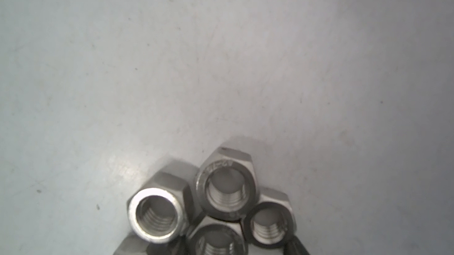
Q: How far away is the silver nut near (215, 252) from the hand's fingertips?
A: The separation between the fingertips and the silver nut near (215, 252) measures 0.012 m.
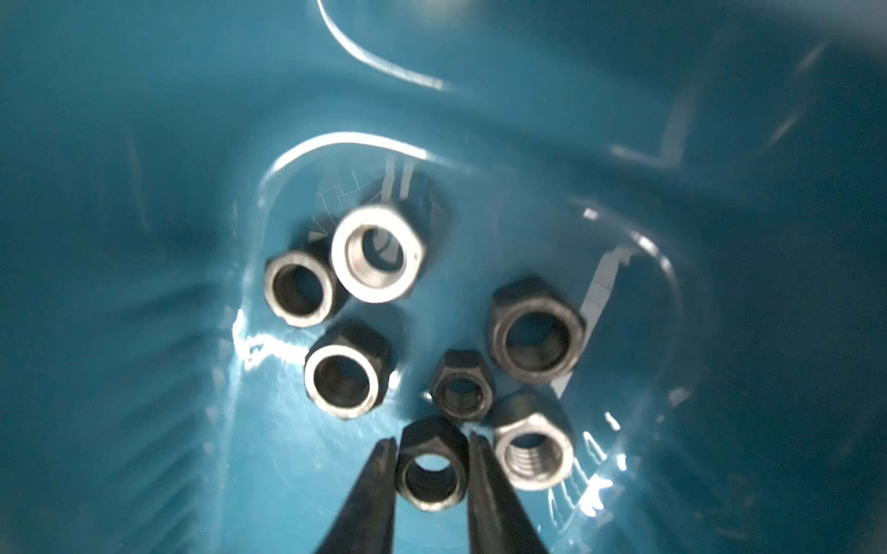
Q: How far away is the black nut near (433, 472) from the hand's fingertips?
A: The separation between the fingertips and the black nut near (433, 472) measures 0.006 m.
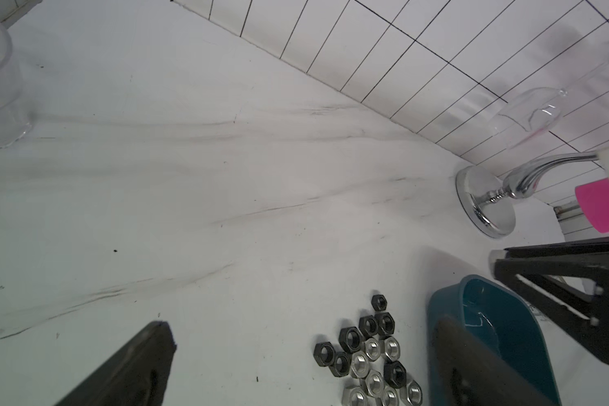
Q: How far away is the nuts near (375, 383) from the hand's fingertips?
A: The separation between the fingertips and the nuts near (375, 383) measures 0.298 m.
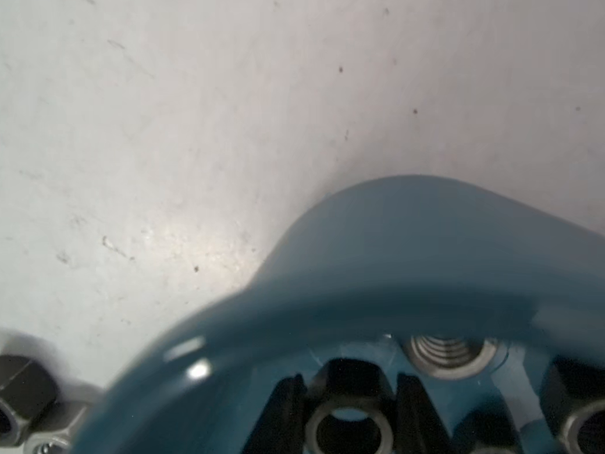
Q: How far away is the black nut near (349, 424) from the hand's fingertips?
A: The separation between the fingertips and the black nut near (349, 424) measures 0.006 m.
